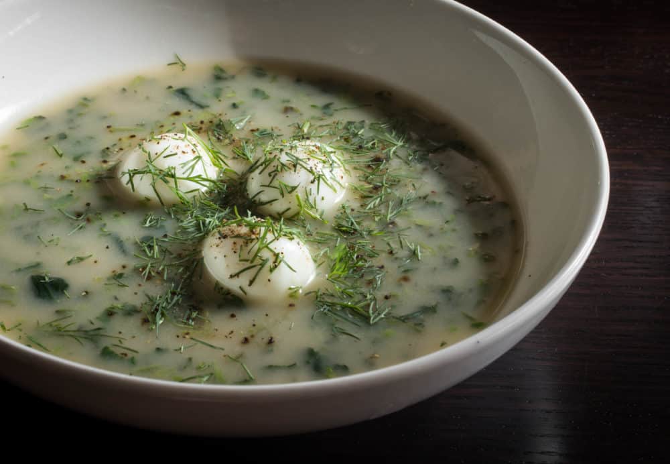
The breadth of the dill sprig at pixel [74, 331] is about 6mm.
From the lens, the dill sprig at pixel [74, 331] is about 302mm away.
